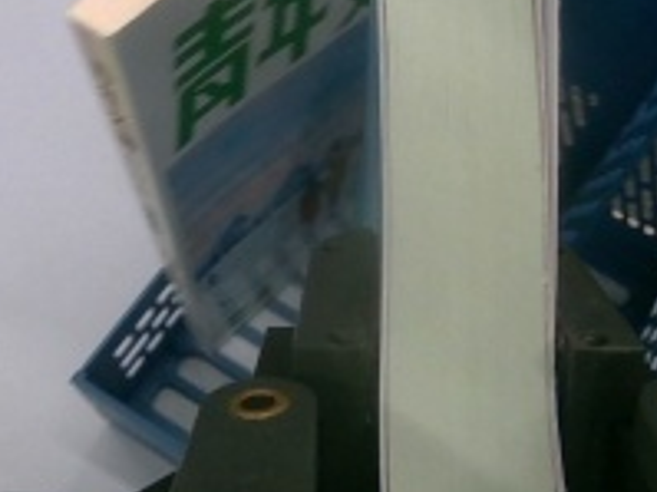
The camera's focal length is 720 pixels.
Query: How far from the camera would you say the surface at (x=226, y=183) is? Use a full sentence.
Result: In this image, the depth of the surface at (x=226, y=183) is roughly 12.4 inches.
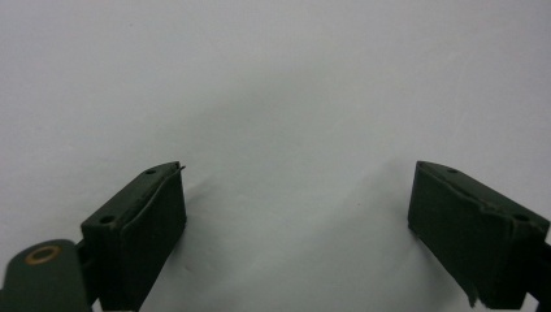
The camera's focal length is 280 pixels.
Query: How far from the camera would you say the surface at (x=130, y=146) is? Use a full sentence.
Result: In this image, the depth of the surface at (x=130, y=146) is roughly 4.5 inches.
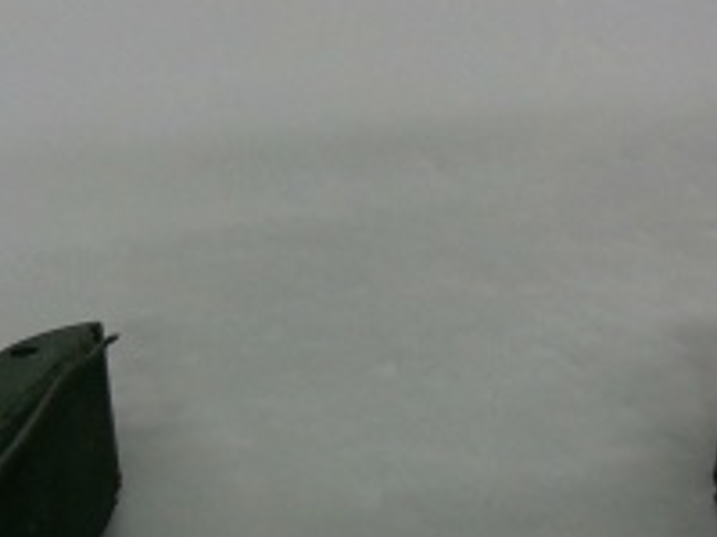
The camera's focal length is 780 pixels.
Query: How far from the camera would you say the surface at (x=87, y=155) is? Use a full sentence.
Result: In this image, the depth of the surface at (x=87, y=155) is roughly 5.2 inches.
